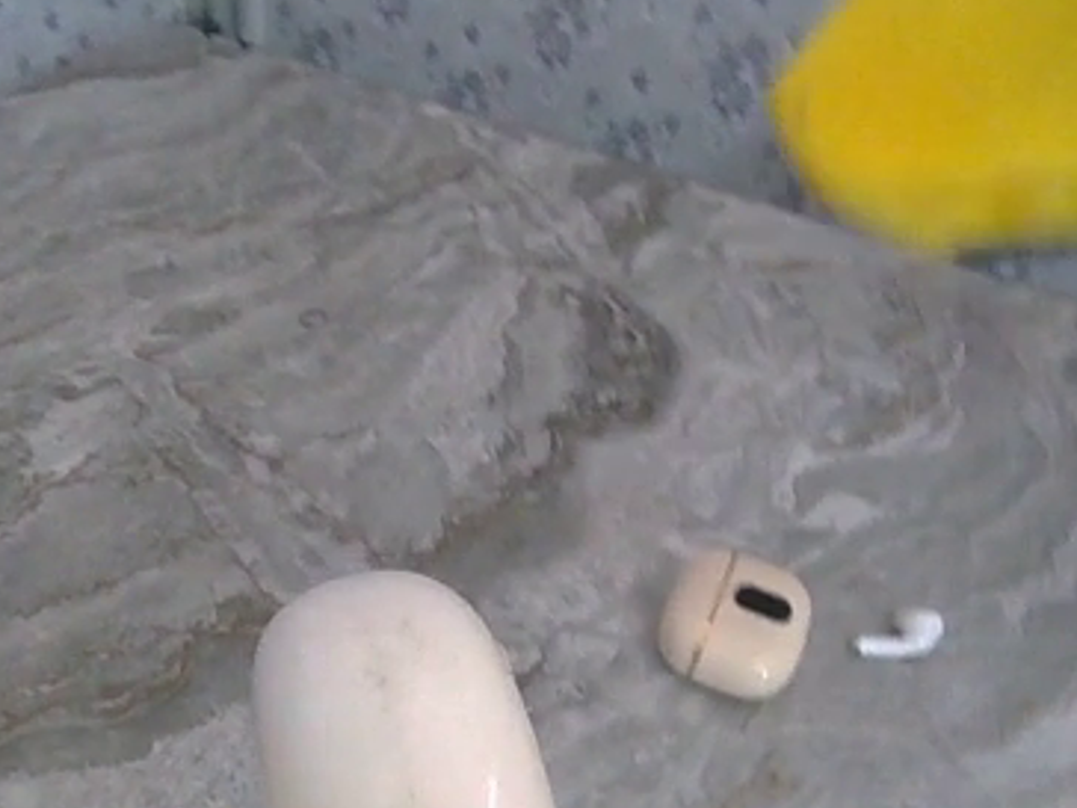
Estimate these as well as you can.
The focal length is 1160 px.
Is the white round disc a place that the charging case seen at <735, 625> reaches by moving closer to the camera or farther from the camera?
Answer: Closer
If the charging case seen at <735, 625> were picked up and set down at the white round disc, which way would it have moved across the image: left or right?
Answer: Left
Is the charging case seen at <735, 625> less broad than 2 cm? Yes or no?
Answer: No
